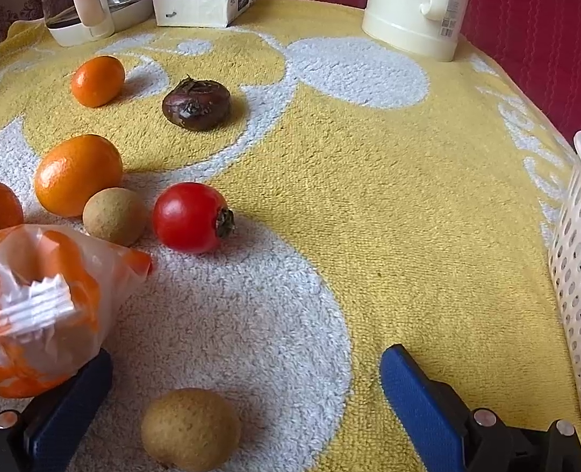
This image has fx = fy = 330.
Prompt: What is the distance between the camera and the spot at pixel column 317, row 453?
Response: Roughly 9.0 cm.

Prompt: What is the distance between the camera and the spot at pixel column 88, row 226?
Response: Roughly 11.7 cm.

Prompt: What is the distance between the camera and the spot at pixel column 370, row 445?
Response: Roughly 9.3 cm.

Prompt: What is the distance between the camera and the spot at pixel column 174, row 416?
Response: Roughly 7.4 cm.

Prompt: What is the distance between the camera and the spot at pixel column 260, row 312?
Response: Roughly 12.0 cm.

